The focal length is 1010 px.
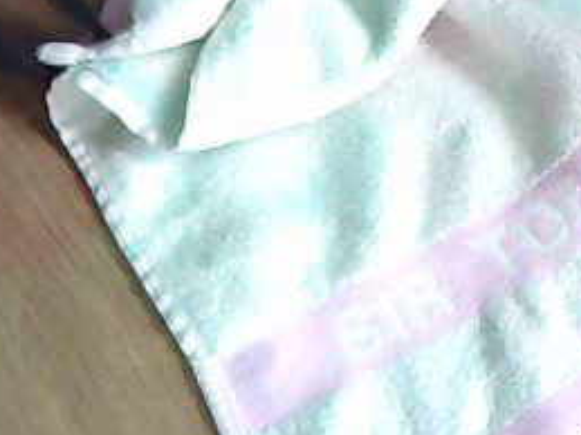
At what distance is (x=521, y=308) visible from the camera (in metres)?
0.247

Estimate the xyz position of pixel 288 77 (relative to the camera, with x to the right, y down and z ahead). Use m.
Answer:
(0.000, -0.038, 0.276)

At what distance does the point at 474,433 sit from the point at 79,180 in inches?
5.29

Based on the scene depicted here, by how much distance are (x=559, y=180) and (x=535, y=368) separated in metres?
0.053

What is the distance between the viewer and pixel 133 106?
28.5cm

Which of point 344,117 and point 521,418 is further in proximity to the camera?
point 344,117

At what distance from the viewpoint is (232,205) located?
10.99 inches

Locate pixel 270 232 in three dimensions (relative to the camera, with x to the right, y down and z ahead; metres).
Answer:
(-0.005, 0.004, 0.271)

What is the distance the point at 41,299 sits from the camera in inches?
11.01

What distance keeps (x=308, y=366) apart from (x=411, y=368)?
26mm

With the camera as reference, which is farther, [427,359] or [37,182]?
[37,182]

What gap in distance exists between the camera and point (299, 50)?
0.278 metres

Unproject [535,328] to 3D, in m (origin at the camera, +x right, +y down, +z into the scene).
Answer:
(0.060, 0.027, 0.243)

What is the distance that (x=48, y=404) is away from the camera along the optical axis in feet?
0.865

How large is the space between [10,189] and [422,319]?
126 mm

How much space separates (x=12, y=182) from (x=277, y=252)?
0.083 m

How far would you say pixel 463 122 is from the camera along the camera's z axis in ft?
0.901

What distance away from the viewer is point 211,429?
0.823 feet

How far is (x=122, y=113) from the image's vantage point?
0.285 meters

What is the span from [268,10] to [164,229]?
6.6 cm
